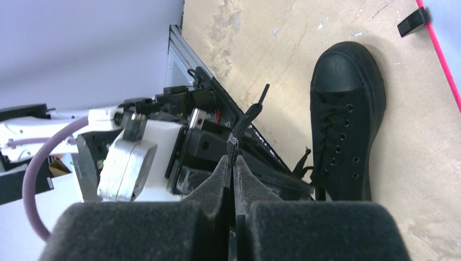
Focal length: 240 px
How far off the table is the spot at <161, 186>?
around 24.5 cm
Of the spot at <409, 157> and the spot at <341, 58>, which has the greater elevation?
the spot at <341, 58>
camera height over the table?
around 28.5 cm
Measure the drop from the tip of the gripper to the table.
around 21.3 cm
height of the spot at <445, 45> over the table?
around 3.8 cm
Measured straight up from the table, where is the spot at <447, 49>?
around 3.8 cm
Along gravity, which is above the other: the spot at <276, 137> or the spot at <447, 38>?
the spot at <447, 38>
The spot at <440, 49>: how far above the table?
around 3.3 cm
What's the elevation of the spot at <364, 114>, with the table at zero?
around 3.7 cm
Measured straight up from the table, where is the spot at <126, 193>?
around 27.3 cm
